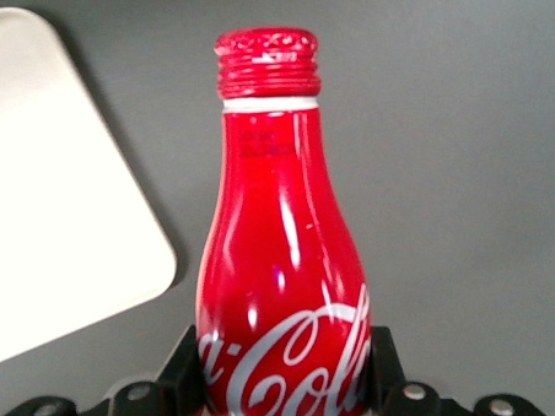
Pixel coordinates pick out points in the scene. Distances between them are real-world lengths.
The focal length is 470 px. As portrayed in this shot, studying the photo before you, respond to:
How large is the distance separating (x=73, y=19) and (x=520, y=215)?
0.411 metres

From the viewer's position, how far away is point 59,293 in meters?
0.453

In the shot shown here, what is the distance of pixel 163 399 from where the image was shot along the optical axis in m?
0.112

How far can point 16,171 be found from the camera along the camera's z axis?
42.3 centimetres

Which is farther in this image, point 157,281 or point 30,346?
point 30,346

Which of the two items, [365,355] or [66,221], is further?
[66,221]

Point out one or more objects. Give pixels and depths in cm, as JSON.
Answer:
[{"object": "bottle", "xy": [280, 297], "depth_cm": 11.4}]

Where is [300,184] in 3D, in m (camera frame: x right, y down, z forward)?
(0.006, -0.006, 0.116)

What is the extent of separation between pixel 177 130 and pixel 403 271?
0.769 feet

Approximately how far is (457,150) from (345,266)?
0.310 m

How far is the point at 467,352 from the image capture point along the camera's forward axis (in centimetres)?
44.3

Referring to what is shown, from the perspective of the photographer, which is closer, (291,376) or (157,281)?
(291,376)

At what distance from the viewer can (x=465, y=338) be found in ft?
1.439

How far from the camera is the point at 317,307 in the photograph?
0.115 metres

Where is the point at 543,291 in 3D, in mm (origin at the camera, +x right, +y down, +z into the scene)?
(245, 77, 421)

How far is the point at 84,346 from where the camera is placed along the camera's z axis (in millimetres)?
469

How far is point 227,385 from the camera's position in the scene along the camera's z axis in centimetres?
12.1
